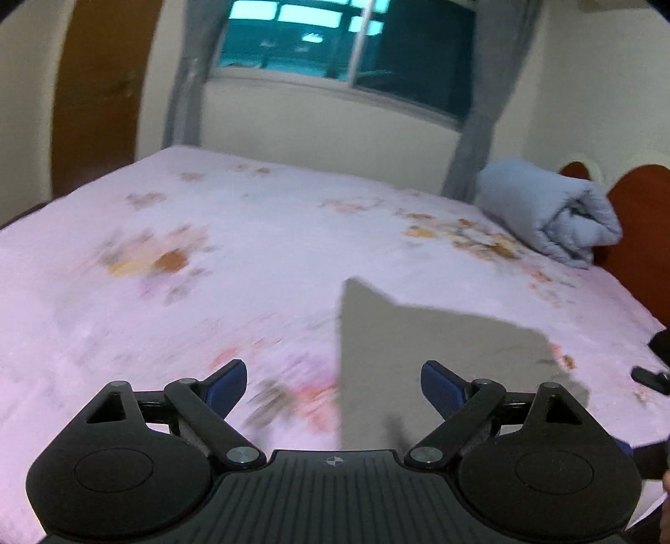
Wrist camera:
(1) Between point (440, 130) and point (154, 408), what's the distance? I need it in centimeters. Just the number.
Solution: 206.6
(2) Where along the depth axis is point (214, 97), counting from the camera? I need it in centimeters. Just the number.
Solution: 149.4
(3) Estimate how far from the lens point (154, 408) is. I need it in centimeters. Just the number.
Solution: 8.1
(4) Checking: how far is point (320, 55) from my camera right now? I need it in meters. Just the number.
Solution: 1.488
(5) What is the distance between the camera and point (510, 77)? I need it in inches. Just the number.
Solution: 55.2
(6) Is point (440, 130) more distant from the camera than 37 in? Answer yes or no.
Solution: Yes.
